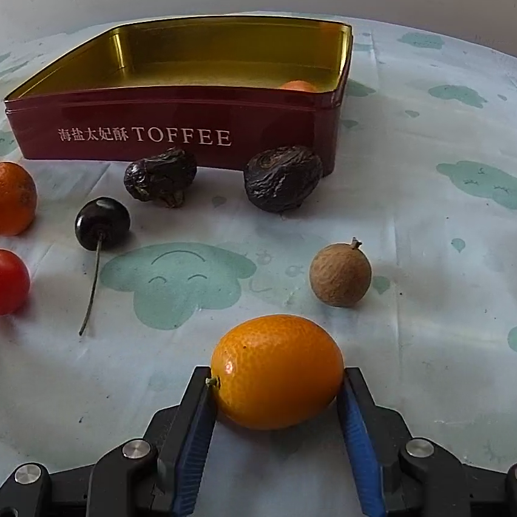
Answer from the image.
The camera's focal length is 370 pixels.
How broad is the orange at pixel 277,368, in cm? 3.9
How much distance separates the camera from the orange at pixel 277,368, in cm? 10.2
